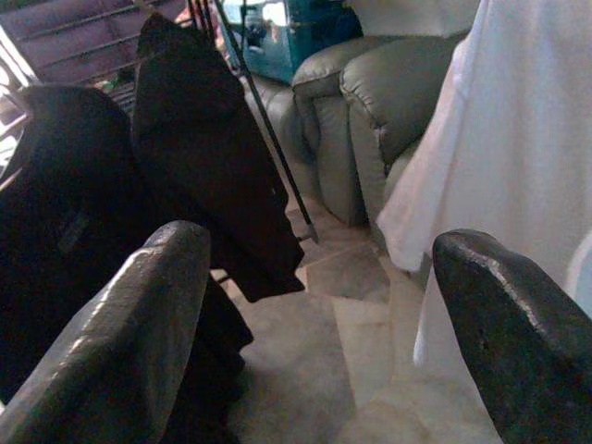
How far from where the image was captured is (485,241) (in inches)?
3.35

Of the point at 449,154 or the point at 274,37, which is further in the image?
the point at 274,37

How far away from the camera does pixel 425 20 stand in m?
0.761

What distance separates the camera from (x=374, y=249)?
1025mm

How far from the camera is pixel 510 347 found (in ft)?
0.221

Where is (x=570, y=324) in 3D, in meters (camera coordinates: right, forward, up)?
(0.044, 0.060, -0.017)

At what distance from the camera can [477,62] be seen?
32.6 centimetres

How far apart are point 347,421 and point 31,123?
71.6 cm

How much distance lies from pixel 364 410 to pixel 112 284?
784 mm

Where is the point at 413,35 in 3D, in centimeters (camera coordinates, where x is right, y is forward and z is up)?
(24.6, 78.7, 39.6)

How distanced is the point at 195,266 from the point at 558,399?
0.073m

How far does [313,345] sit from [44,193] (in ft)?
2.099

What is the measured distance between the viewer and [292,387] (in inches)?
31.81

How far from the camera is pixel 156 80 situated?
0.381 meters

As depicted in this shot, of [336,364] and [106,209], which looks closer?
[106,209]

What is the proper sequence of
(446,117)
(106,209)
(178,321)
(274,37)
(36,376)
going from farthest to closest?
(274,37), (106,209), (446,117), (178,321), (36,376)

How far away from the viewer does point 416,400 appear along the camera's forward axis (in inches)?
28.45

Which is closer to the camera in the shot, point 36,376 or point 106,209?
point 36,376

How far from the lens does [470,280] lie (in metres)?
0.081

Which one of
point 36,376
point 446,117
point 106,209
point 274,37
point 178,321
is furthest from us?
point 274,37

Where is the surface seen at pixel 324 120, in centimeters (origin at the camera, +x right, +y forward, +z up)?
(6.2, 89.6, 24.3)

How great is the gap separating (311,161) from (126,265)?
0.998 meters

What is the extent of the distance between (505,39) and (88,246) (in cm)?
47.8
